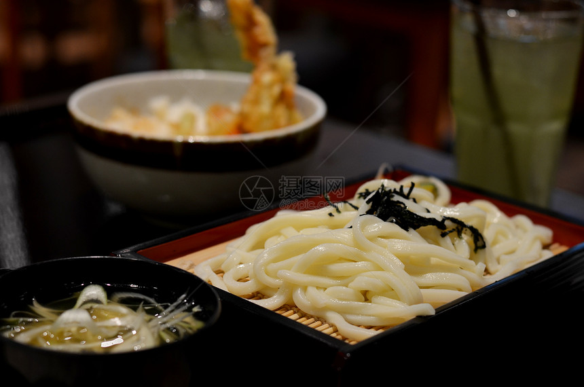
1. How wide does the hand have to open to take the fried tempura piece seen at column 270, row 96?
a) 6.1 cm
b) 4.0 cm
b) 4.0 cm
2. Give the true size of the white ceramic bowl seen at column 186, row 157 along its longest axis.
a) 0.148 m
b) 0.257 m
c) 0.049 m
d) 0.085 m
a) 0.148 m
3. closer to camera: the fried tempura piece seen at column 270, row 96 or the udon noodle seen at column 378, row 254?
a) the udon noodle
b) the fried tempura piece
a) the udon noodle
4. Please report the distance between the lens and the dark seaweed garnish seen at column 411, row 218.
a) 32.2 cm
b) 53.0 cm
b) 53.0 cm
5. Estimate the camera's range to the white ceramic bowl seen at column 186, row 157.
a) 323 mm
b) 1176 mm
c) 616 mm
c) 616 mm
